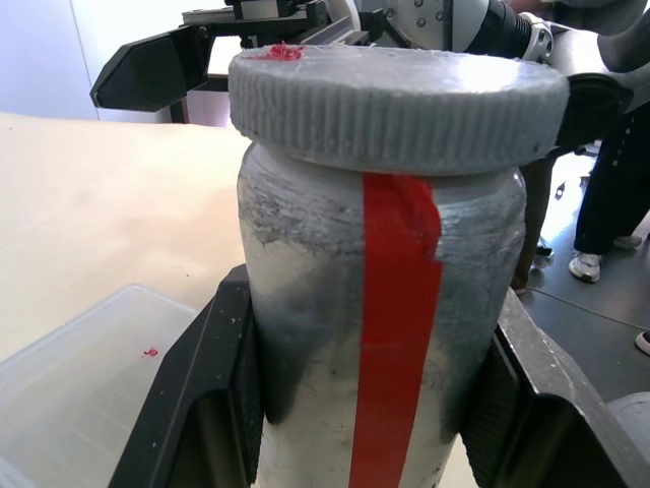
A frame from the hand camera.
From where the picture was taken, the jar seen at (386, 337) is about 58mm away.
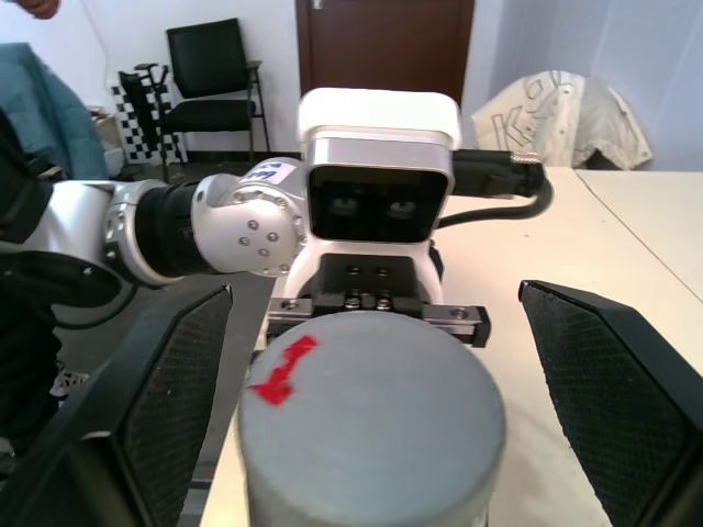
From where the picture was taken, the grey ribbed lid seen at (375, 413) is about 69mm away.
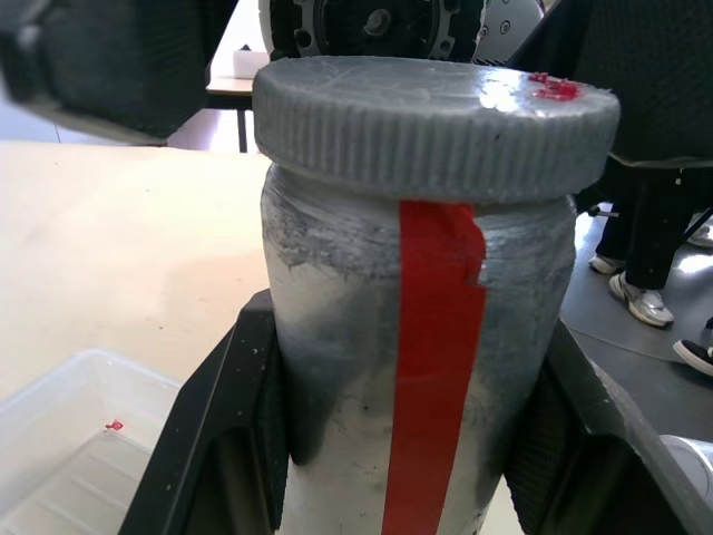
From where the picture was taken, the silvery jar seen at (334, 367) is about 61mm away.
